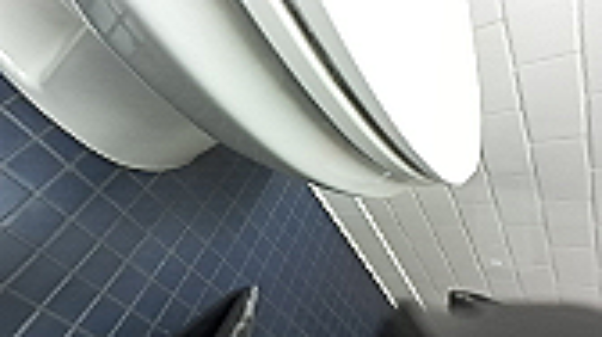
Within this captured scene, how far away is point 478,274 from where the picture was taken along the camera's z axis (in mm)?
891

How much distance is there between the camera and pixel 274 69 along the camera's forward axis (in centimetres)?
16.9

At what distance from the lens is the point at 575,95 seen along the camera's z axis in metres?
0.479

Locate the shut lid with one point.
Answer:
[403,73]

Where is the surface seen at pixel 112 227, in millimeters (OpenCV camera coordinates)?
(-278, 77, 486)

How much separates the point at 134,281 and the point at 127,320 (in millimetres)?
57

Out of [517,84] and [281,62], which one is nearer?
[281,62]

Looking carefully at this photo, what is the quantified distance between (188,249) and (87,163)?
21.6 cm

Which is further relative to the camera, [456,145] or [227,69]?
[456,145]

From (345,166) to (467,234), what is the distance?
69.8 centimetres

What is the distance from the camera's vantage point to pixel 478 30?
0.474 metres

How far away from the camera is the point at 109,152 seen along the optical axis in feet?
1.528

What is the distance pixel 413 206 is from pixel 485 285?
36.0 cm

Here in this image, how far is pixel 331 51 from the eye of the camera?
154mm

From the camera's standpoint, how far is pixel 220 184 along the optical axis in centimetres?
65.2

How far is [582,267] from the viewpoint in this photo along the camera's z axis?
71.8 cm

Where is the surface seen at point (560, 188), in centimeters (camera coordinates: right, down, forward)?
(49.7, 2.1, 59.9)

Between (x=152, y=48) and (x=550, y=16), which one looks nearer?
(x=152, y=48)
